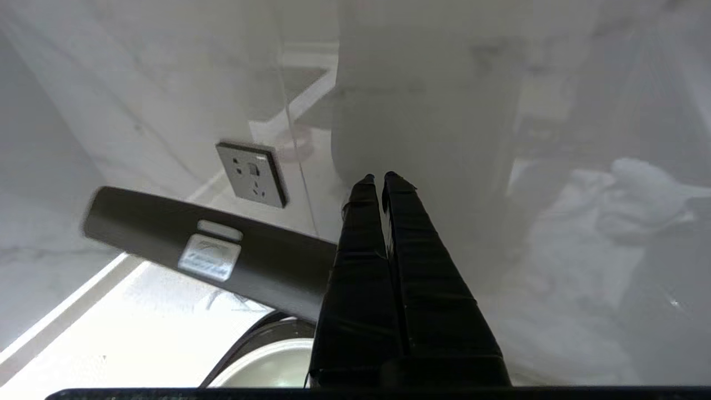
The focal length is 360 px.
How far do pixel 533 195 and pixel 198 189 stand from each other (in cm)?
50.1

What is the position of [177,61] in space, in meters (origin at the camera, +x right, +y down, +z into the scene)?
(-0.211, -0.167, 0.424)

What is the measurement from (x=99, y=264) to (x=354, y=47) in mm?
749

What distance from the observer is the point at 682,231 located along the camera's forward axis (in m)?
0.282

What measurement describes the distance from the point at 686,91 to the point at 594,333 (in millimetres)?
282

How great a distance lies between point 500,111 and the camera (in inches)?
11.41

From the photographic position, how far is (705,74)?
0.218m

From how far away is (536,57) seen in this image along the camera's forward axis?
0.254m

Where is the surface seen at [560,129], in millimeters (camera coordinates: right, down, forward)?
(163, -56, 278)

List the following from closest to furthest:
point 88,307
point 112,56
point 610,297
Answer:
point 610,297, point 112,56, point 88,307

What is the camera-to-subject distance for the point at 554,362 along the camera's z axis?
1.500ft

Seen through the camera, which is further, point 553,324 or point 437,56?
point 553,324

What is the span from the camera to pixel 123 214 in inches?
9.44

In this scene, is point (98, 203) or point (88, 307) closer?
point (98, 203)

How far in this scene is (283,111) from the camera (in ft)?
1.307

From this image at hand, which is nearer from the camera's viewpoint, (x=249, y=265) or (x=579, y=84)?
(x=249, y=265)

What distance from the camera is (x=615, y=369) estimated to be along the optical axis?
0.414 metres

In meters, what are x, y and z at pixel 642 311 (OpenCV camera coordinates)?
(0.287, 0.111, 0.346)

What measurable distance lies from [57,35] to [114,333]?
0.521 m

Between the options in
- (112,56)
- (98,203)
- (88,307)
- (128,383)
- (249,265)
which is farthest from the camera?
(88,307)

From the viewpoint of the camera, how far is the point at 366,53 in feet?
1.023

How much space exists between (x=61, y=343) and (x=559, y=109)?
2.918 feet

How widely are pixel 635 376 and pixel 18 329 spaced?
0.966m
